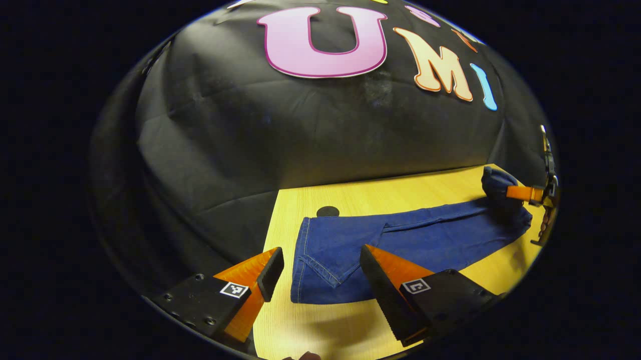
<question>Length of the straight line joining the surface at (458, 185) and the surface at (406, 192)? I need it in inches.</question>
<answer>9.7 in</answer>
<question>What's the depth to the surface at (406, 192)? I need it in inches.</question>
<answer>17.3 in</answer>
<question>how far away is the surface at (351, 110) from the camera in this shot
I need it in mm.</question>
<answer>345 mm</answer>
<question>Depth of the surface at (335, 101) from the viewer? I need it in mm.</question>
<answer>328 mm</answer>
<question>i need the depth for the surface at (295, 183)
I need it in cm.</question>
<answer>47.0 cm</answer>
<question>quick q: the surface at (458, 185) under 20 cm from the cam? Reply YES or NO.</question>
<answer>NO</answer>
